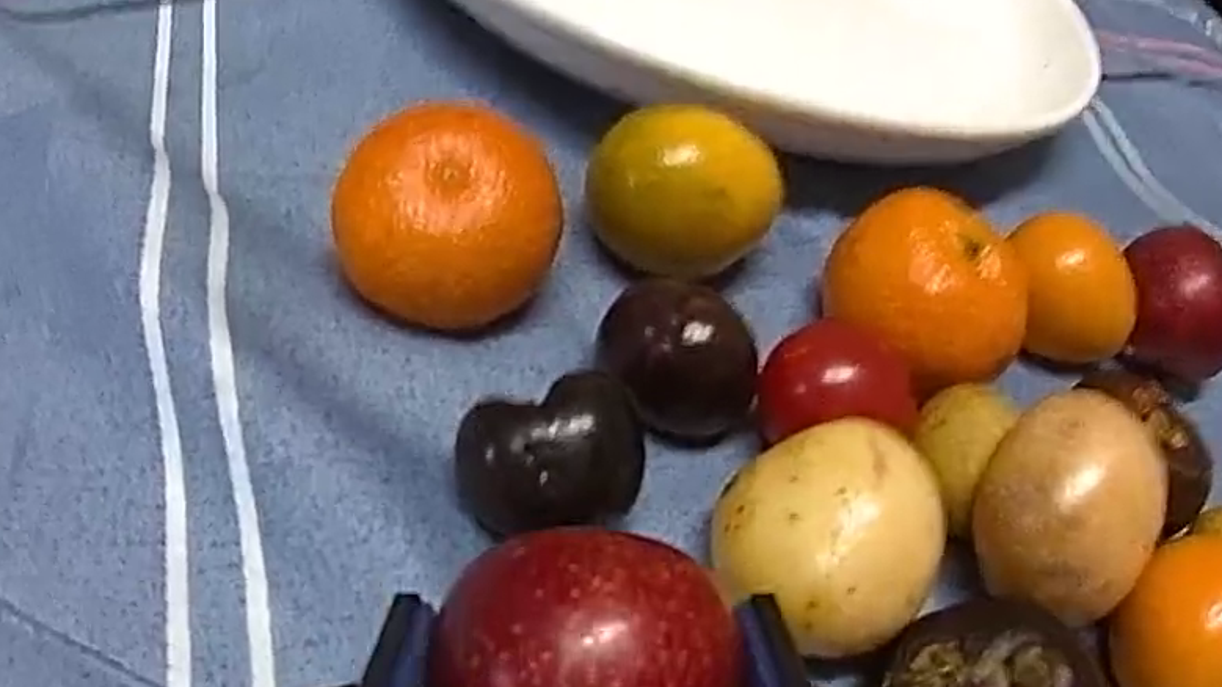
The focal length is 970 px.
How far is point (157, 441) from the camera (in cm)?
15.8
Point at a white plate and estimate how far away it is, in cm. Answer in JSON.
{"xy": [907, 38], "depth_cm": 31.4}
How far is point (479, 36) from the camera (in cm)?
25.8
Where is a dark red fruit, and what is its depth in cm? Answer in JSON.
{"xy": [584, 653], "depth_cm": 10.0}
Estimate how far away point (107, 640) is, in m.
0.134
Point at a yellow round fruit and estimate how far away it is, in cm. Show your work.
Pixel: (680, 179)
Opposite edges: (587, 192), (783, 192)
Apparent size = 783 - 587 = 196 px
Real size: about 4.2 cm
Depth = focal length * real size / apparent size = 970 * 4.2 / 196 = 20.8 cm
